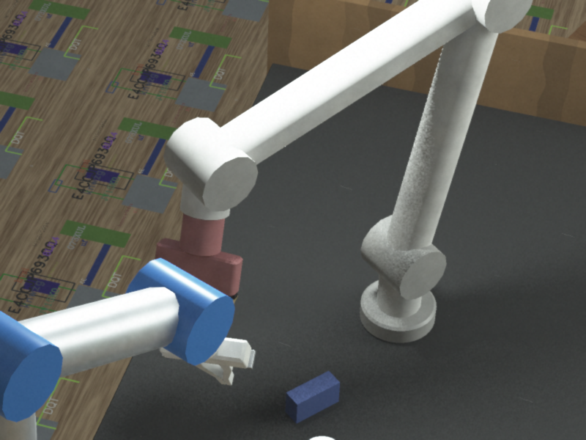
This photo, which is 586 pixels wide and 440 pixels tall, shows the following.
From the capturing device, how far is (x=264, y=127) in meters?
2.560

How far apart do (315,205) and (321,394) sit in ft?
1.537

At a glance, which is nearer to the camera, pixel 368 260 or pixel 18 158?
pixel 368 260

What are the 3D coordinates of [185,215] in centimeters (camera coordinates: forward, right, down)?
(260.2, -15.2, -0.6)

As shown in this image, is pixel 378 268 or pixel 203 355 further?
pixel 378 268

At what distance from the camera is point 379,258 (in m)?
2.867

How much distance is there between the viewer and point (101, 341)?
2020mm

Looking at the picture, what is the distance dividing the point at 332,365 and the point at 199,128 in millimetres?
518

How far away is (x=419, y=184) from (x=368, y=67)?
0.891 ft

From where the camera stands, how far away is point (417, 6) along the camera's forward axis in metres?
2.591

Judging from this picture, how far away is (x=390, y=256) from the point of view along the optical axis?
2.850 m

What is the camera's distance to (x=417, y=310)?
115.84 inches

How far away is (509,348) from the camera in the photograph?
9.645ft

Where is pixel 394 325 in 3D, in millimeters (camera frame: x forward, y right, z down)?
(2920, 161, 168)

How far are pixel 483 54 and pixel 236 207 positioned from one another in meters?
0.672

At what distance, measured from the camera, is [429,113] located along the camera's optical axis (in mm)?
2716

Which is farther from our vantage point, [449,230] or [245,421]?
[449,230]
